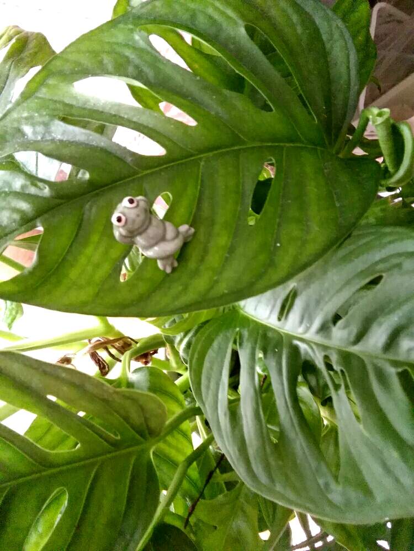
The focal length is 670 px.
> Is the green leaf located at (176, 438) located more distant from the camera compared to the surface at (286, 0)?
yes
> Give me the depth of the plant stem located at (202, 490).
I'd estimate 0.346 meters.
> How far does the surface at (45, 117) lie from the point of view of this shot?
Looks like 0.269 meters.
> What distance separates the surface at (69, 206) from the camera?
Somewhere near 0.259 meters.
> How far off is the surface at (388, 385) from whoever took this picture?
I'd estimate 0.274 meters.
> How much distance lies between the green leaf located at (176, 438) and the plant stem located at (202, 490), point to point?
0.031 meters or so.
